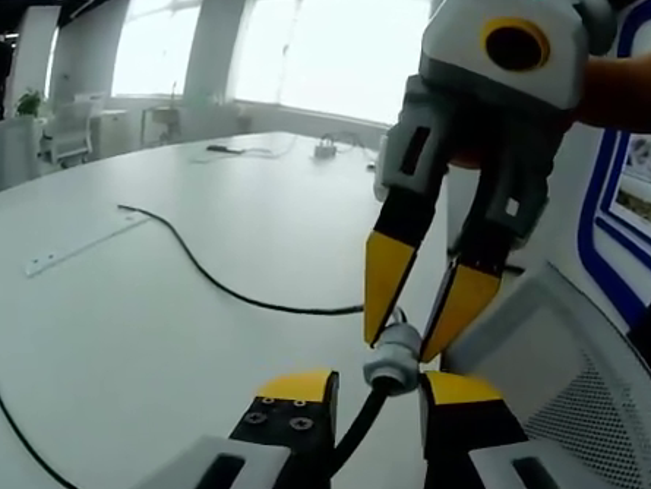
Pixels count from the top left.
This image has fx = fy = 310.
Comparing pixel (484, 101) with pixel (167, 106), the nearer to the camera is pixel (484, 101).
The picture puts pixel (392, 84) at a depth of 2.2 m.
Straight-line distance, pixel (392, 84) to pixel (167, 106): 2.6 m.
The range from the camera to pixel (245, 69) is 2.7 m.
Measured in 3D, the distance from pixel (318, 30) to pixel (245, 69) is 0.9 m.
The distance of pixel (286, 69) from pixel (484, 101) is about 2.9 m.
